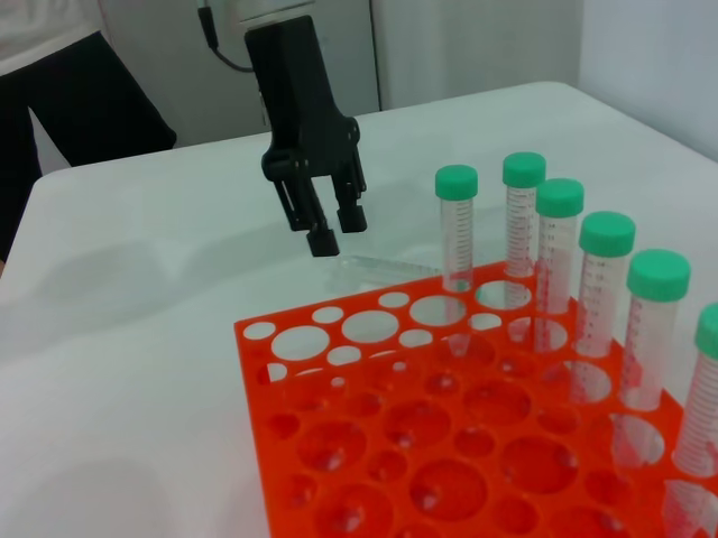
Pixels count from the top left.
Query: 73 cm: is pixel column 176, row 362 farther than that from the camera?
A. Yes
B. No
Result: B
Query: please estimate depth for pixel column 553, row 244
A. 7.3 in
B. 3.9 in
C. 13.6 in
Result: C
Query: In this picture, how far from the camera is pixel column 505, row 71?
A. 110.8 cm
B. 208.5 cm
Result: A
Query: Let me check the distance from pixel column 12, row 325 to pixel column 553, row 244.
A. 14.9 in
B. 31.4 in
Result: A
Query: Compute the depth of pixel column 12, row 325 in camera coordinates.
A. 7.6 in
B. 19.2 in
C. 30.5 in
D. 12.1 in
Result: B
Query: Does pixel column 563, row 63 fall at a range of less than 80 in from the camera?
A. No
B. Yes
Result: B
